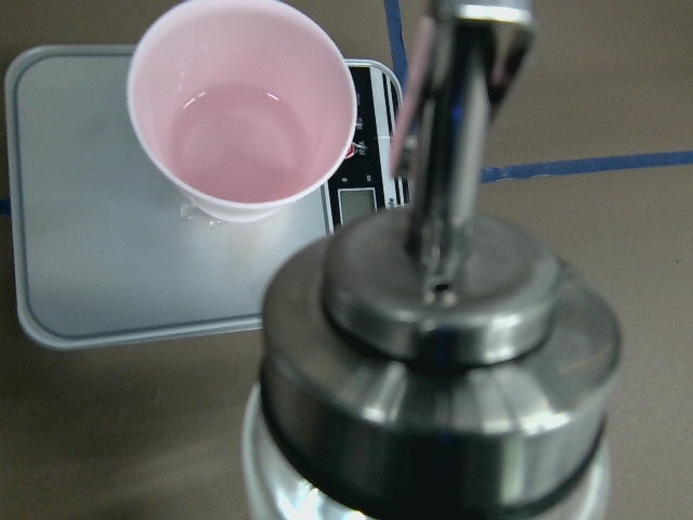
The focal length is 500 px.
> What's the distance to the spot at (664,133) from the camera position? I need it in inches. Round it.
14 inches
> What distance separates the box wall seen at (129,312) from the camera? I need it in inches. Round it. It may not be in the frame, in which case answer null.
null
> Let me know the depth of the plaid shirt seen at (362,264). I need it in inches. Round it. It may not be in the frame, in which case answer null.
null
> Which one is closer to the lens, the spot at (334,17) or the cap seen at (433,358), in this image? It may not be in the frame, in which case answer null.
the cap seen at (433,358)
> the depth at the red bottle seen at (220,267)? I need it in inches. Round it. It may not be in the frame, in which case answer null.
null
